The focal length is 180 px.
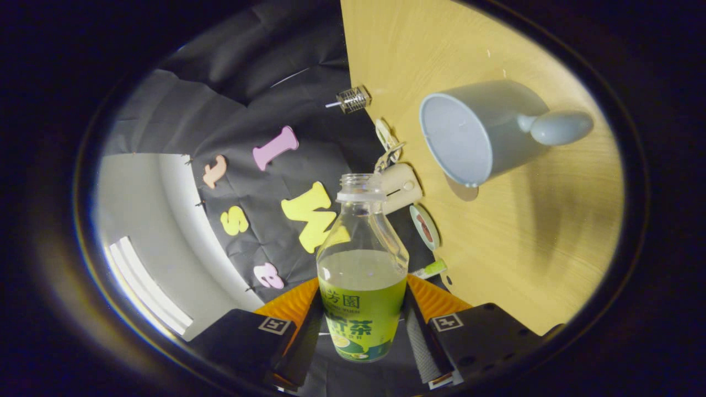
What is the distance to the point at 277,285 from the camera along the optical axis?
0.984m

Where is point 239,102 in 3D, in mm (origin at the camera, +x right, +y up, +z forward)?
(-706, 675, 699)

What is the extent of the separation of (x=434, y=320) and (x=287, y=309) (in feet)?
0.269

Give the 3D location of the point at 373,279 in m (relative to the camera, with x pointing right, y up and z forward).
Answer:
(0.008, -0.050, 0.091)

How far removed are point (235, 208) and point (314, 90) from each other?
868 millimetres

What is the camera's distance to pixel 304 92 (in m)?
0.707

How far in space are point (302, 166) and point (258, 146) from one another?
0.997ft

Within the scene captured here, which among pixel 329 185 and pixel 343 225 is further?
pixel 329 185

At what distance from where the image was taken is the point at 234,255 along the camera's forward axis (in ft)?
3.205

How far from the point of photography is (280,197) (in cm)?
85.6

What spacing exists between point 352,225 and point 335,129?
0.768 meters

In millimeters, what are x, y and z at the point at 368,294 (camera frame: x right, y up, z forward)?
(6, -61, 89)

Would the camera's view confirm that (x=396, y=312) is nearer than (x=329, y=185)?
Yes

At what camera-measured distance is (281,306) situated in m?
0.083

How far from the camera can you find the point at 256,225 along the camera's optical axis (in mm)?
892

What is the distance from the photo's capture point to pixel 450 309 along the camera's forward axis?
0.073 m

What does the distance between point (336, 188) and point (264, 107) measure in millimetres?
675

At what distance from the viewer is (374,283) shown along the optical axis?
0.091 m

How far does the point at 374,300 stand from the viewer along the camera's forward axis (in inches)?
3.51

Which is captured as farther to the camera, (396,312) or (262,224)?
(262,224)

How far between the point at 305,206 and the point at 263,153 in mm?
405
